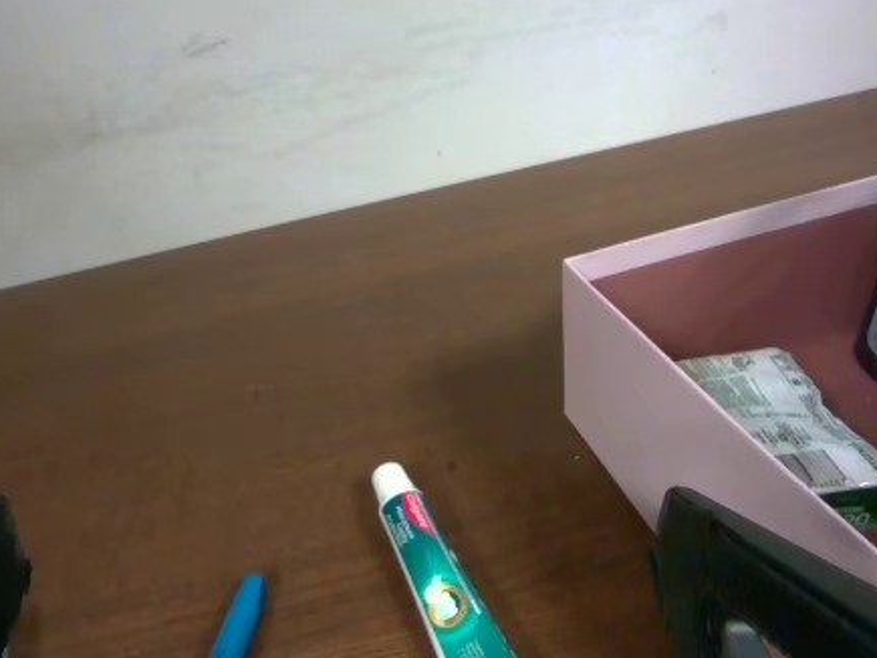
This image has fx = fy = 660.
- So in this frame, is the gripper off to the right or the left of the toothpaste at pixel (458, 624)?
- Left
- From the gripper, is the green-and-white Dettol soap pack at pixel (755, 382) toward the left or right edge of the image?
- Right
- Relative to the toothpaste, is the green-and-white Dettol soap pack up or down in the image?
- Up
